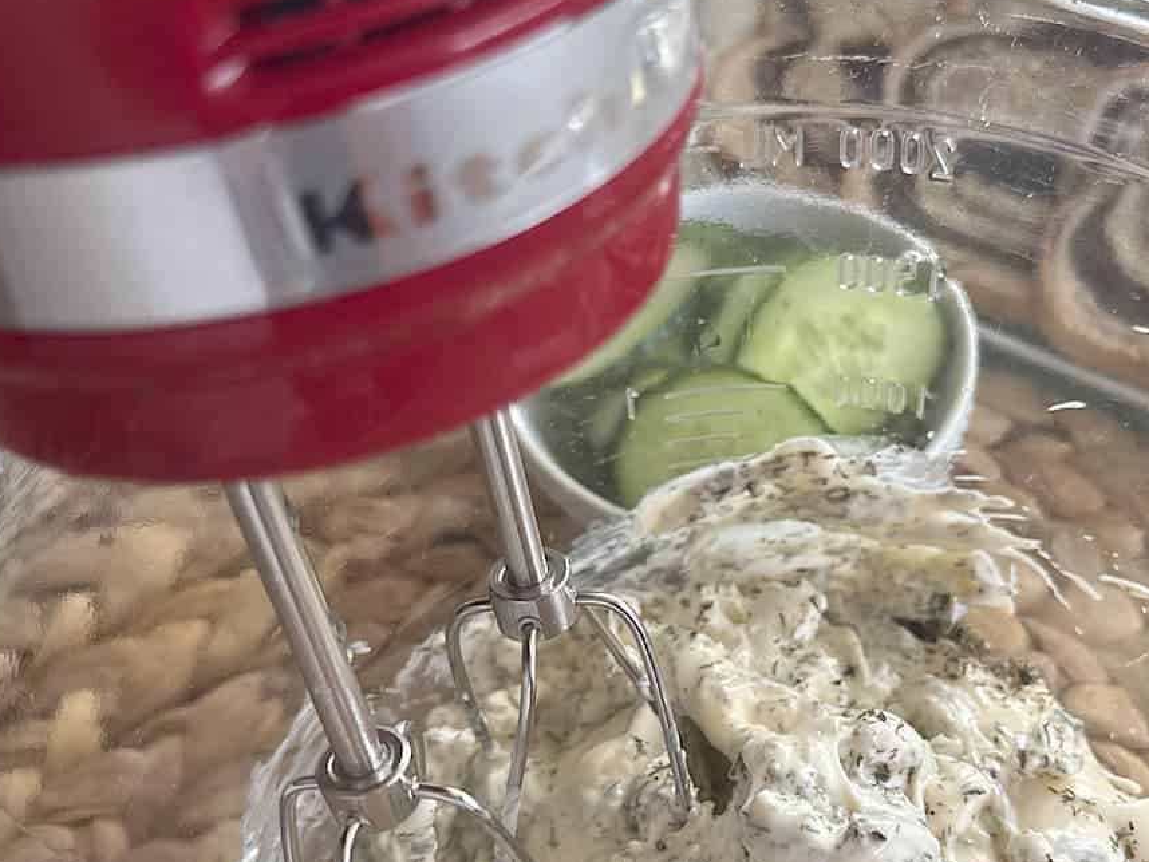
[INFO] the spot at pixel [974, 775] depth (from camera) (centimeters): 44
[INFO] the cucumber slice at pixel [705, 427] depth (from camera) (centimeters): 51
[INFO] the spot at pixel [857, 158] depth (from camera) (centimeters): 49
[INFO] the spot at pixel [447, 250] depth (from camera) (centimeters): 27
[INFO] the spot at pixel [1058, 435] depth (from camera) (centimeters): 50
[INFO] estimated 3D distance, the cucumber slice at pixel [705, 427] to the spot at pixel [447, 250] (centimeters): 24
